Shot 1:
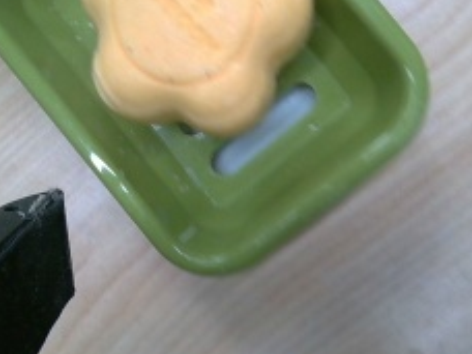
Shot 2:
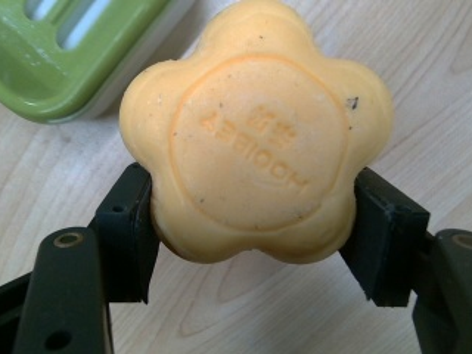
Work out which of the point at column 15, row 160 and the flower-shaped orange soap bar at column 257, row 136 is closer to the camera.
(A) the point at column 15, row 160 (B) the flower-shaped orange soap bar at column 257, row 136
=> B
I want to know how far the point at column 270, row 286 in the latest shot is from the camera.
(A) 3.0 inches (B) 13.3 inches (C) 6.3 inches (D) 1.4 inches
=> C
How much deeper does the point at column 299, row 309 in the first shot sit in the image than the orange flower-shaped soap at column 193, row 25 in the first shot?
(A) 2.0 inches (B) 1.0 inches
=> A
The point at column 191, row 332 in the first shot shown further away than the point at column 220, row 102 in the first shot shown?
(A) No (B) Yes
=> B
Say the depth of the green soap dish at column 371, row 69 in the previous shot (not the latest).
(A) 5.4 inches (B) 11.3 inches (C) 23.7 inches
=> A
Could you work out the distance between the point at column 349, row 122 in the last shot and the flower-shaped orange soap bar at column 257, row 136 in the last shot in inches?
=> 0.7 inches.
